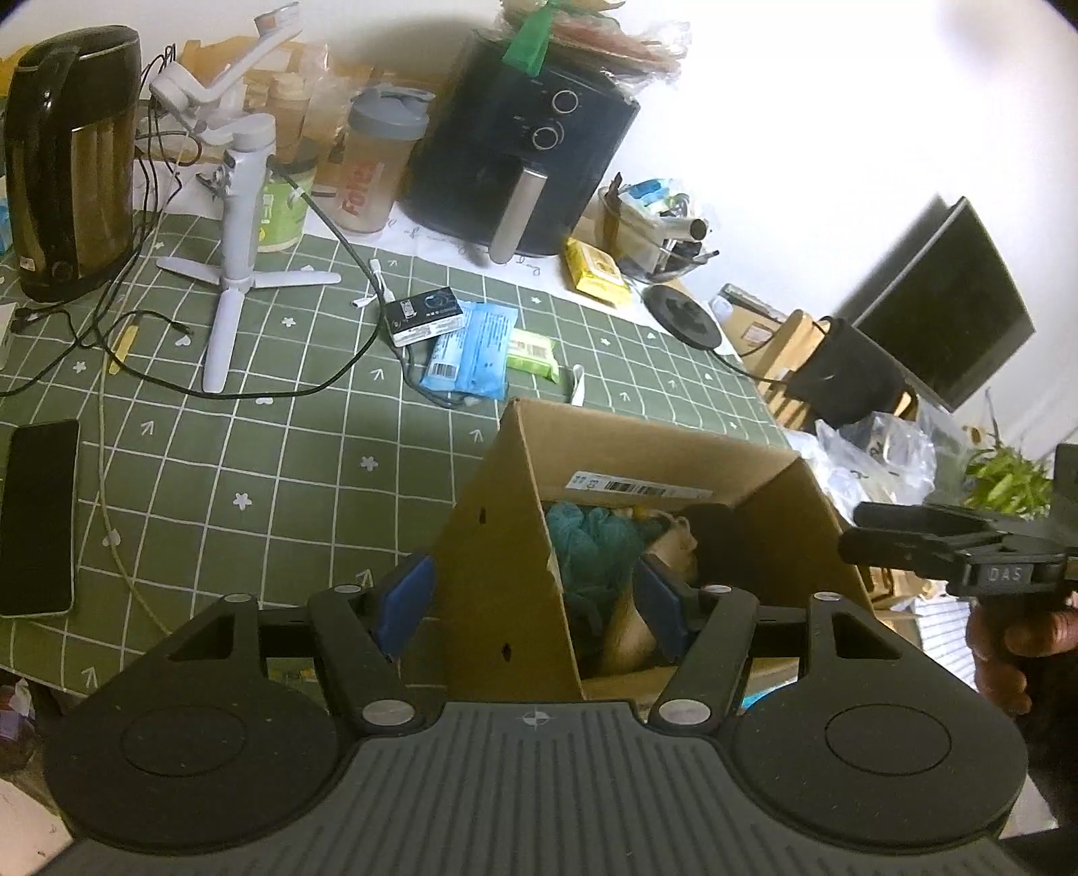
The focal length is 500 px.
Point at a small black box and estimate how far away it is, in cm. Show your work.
Location: (425, 314)
Edges: (387, 327), (460, 307)
Span in pixels = sqrt((460 - 387)**2 + (327 - 307)**2) = 76 px
Actual span ~ 7.4 cm
Distance from the camera = focal length * actual span / span in pixels = 500 * 7.4 / 76 = 48.7 cm
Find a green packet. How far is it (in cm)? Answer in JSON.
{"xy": [533, 348], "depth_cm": 53.9}
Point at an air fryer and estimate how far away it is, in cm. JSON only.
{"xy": [526, 155], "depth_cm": 54.7}
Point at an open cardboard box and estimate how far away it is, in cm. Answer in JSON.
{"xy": [499, 540], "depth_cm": 25.0}
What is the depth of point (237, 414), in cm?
35.6
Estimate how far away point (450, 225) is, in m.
0.630
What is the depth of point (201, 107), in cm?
22.1
